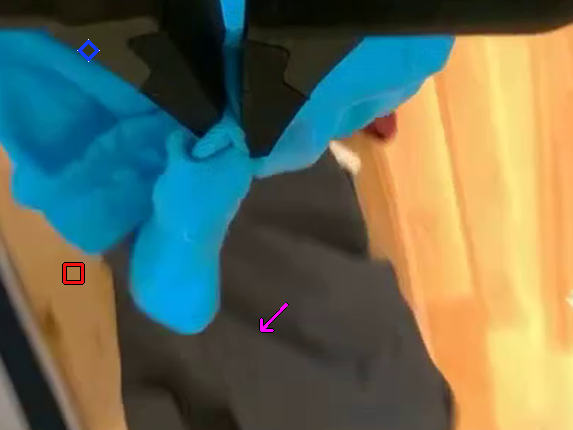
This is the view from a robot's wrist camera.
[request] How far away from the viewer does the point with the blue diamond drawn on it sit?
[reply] 2.4 in.
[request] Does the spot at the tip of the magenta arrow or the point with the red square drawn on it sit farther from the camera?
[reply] The point with the red square drawn on it.
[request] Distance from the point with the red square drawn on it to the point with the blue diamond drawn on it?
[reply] 14.3 in.
